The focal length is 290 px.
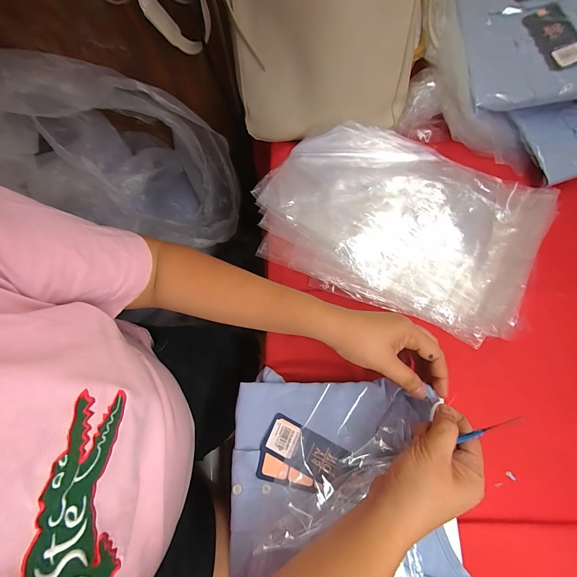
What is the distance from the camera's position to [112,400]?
9.09 inches

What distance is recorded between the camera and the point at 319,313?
12.56 inches

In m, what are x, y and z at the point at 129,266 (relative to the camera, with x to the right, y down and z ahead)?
(-0.166, -0.024, 0.301)

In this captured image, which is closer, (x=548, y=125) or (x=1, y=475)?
(x=1, y=475)

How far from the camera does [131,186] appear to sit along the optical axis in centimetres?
63.3

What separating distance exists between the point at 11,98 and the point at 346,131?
58.0cm

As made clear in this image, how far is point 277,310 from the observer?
0.329m

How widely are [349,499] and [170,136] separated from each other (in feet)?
2.892

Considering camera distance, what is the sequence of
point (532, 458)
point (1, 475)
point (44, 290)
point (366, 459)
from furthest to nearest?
1. point (532, 458)
2. point (366, 459)
3. point (44, 290)
4. point (1, 475)

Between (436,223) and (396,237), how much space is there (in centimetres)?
6.7

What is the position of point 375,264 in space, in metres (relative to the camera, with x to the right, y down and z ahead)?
(0.130, -0.036, 0.431)

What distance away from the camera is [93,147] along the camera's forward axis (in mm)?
571

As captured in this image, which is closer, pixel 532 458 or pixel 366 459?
pixel 366 459

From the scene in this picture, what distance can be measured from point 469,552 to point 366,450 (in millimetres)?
174

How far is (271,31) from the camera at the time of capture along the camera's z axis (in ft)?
1.321

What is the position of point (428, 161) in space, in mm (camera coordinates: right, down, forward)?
(235, -212, 481)

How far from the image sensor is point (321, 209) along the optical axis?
18.58 inches

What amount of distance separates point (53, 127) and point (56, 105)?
47 millimetres

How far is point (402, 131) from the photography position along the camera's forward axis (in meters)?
0.481

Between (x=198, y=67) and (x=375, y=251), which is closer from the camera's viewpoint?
(x=375, y=251)

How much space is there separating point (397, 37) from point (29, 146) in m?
0.679

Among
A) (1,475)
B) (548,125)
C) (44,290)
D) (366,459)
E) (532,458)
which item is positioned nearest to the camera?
(1,475)

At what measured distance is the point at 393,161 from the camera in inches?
19.20
